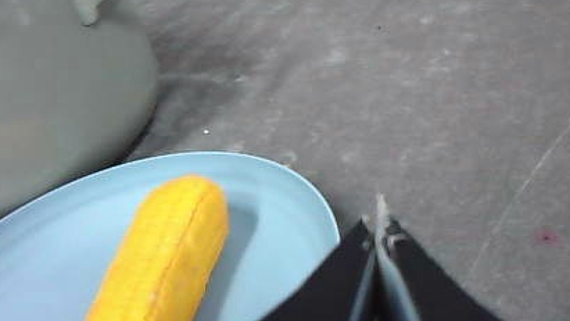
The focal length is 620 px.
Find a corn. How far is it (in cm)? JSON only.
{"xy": [153, 286], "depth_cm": 25.0}
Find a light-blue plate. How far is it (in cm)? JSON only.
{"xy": [9, 300], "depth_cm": 30.3}
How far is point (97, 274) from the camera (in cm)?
31.2
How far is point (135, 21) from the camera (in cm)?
39.4
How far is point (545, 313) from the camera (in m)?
0.26
